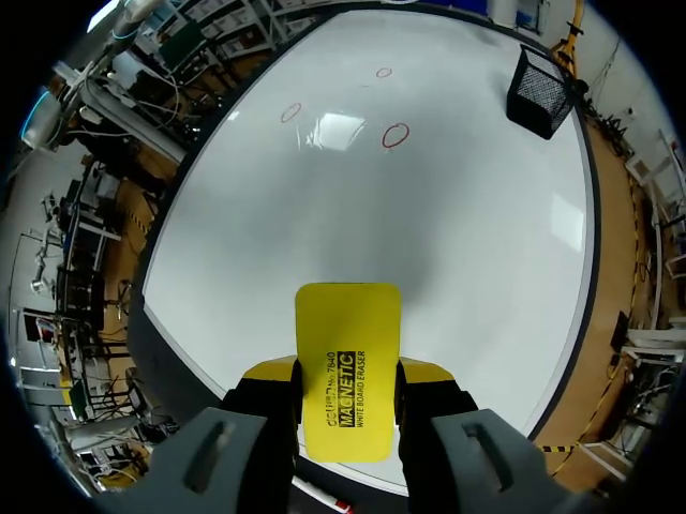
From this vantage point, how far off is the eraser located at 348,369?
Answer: 0.091 m
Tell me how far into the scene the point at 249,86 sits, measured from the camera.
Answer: 0.311 m
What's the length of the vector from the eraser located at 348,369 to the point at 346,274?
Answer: 0.117 m
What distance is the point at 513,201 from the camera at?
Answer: 0.179 m
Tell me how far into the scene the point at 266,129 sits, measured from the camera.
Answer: 0.266 m
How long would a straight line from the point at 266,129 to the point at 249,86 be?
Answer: 0.181 m
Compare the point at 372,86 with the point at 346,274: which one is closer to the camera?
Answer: the point at 346,274
